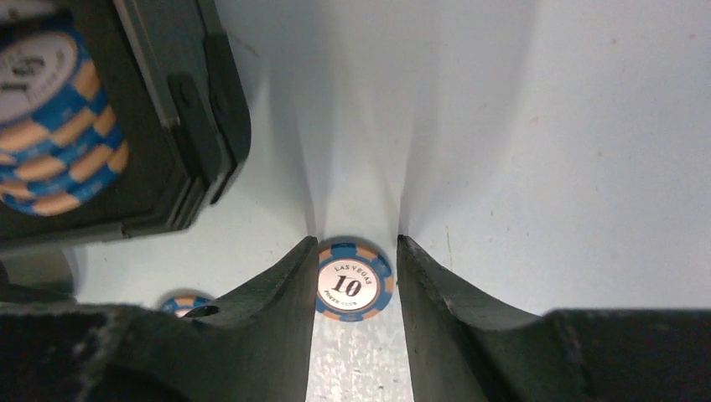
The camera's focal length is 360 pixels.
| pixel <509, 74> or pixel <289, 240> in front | pixel <509, 74> |
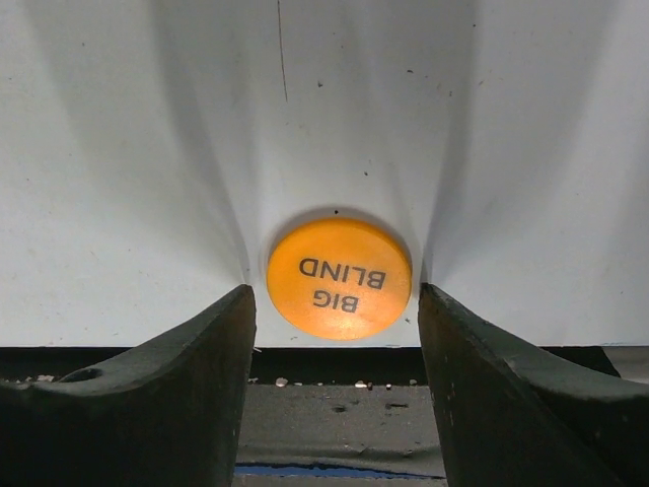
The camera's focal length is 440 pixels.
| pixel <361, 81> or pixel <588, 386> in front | pixel <588, 386> |
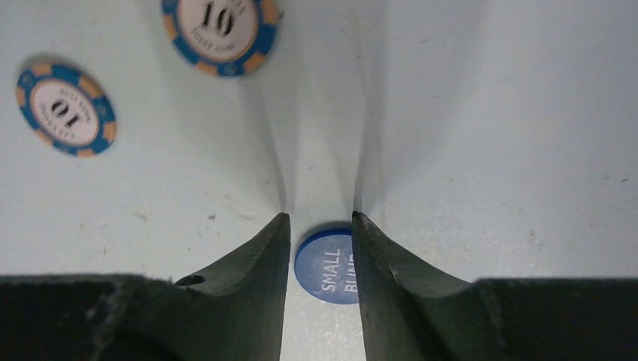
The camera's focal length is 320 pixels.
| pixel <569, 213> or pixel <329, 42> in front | pixel <329, 42> |
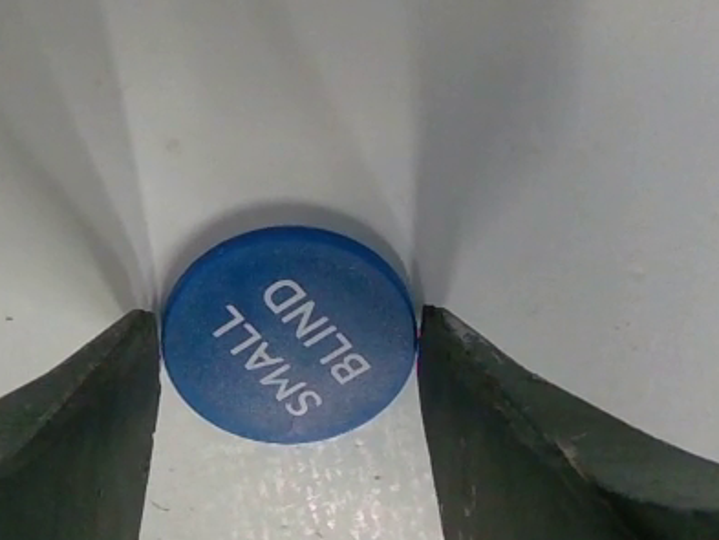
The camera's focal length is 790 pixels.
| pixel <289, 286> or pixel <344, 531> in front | pixel <289, 286> |
